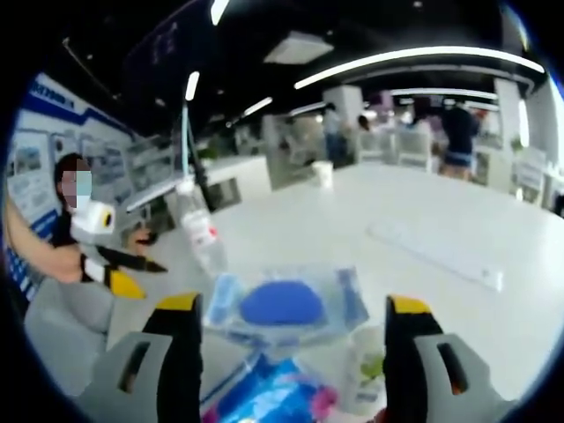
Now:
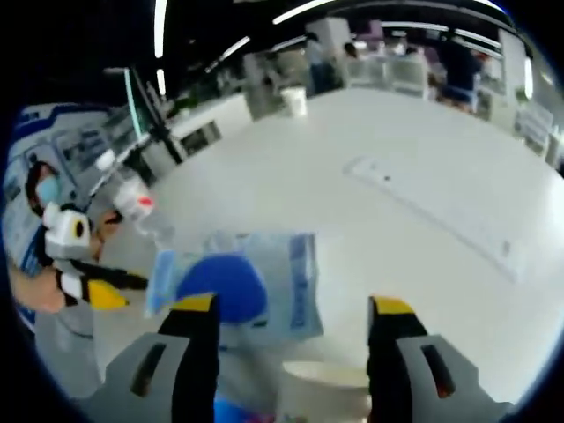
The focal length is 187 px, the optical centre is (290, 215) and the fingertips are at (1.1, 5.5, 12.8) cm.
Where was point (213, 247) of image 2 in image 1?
[274, 274]
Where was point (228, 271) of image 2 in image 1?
[290, 291]
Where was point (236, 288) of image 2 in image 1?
[297, 303]
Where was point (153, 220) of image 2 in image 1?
[212, 249]
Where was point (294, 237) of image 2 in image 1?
[340, 269]
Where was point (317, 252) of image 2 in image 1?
[359, 280]
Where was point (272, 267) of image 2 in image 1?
[326, 289]
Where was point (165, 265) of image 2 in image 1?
[227, 285]
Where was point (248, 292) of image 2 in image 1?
[309, 305]
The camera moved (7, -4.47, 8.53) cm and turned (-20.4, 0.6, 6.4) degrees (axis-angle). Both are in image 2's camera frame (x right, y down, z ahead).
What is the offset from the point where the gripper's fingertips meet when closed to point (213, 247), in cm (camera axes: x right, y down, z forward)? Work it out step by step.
Same point in image 1: (274, 274)
Lens distortion: too large to triangulate
Depth ≈ 20.9 cm
Right of the camera ≈ -9.3 cm
Down from the camera ≈ 3.9 cm
Offset = (right, down, depth) − fingertips = (-9.3, 3.9, 20.9) − (1.1, 5.5, 12.8) = (-10.4, -1.6, 8.1) cm
Between the fingers? no
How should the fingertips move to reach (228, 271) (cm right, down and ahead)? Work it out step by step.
Same point in image 1: (290, 291)
Lens distortion: too large to triangulate
Depth ≈ 17.9 cm
Right of the camera ≈ -6.4 cm
Down from the camera ≈ 5.9 cm
Offset = (right, down, depth) − fingertips = (-6.4, 5.9, 17.9) − (1.1, 5.5, 12.8) = (-7.5, 0.4, 5.1) cm
Between the fingers? no
